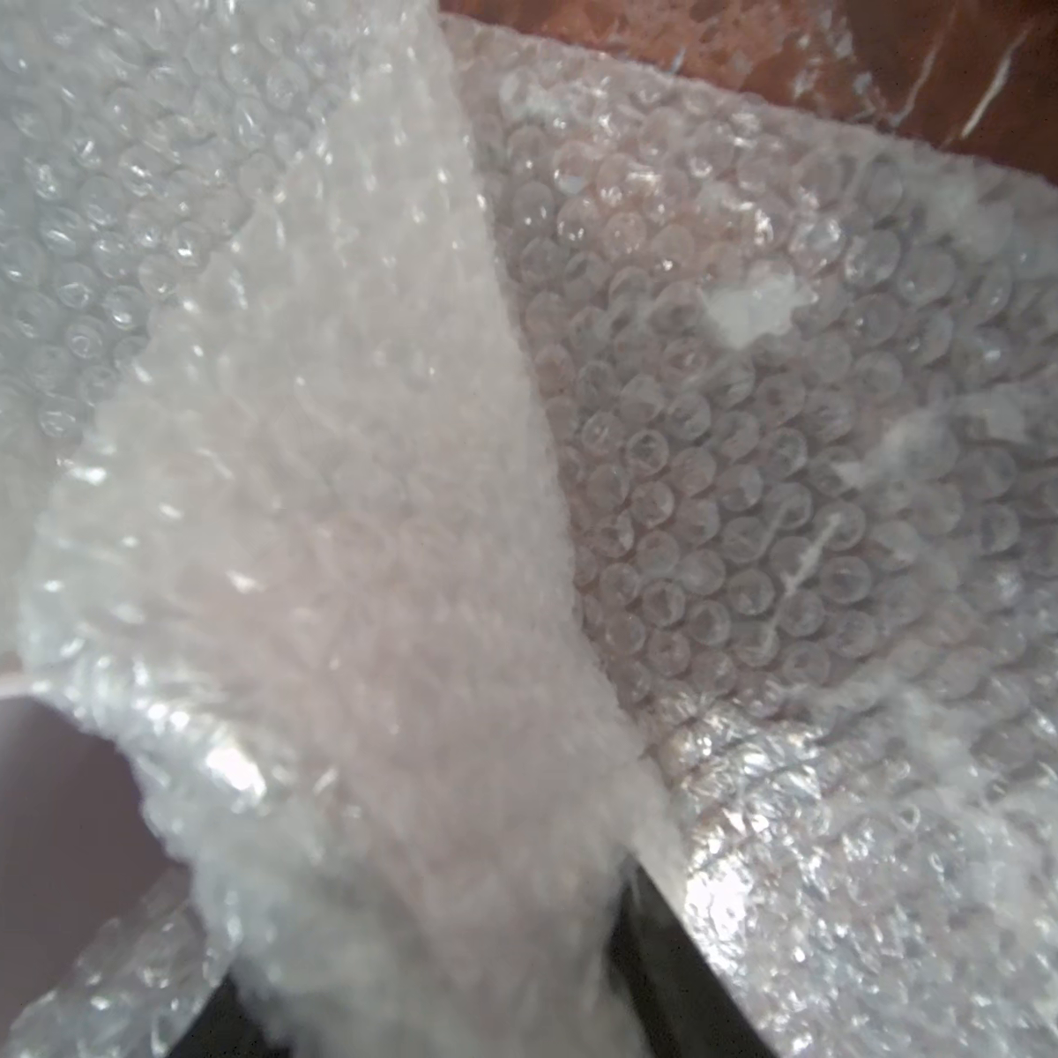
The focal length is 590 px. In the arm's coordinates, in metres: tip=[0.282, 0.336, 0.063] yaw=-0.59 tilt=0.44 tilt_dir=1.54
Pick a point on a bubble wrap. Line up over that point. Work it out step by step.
Bubble wrap: at (939, 406)
Going straight down, the gripper lands at: (520, 733)
Gap right in the picture ≈ 0.084 m
Gap up in the picture ≈ 0.072 m
Picture right, in the arm's axes = (cos(yaw), sin(yaw)) = (cos(-0.59), sin(-0.59)) = (0.831, -0.556)
Picture up, in the arm's axes = (-sin(yaw), cos(yaw)) = (0.556, 0.831)
Move = gap right × picture right + gap up × picture up = 0.084 × (0.831, -0.556) + 0.072 × (0.556, 0.831) = (0.110, 0.013) m
Goal = tip + move = (0.282, 0.336) + (0.110, 0.013) = (0.392, 0.349) m
Distance to move = √(0.110² + 0.013²) = 0.111 m
Lined up before moving (within 0.02 m)? 0.111 ≥ 0.02, so no
